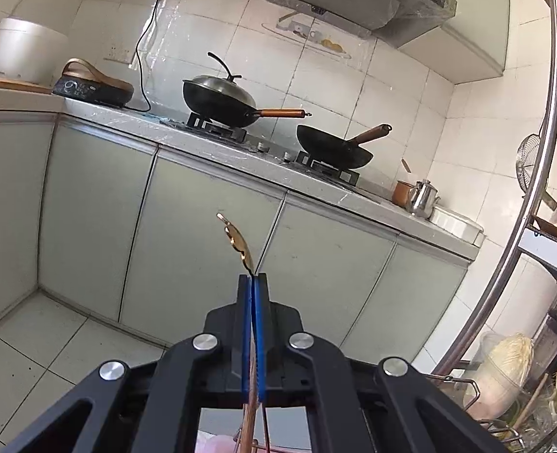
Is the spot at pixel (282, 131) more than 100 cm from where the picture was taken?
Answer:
Yes
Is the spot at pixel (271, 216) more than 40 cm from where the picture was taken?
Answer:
Yes
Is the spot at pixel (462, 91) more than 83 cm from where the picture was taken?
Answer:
Yes
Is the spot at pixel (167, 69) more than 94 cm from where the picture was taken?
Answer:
Yes
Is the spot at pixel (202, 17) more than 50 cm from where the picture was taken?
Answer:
Yes
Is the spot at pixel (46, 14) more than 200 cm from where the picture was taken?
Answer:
No
